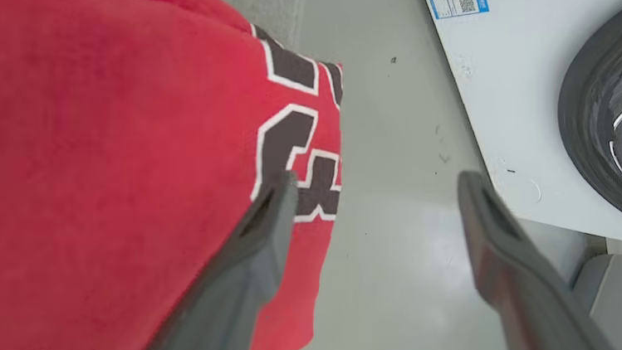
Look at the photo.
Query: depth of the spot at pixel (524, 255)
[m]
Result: 0.074 m
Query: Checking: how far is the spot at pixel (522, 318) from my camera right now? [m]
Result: 0.066 m
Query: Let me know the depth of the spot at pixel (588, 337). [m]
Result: 0.058 m
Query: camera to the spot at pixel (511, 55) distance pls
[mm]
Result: 598 mm
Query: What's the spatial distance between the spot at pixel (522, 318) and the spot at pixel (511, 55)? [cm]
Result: 63.7 cm
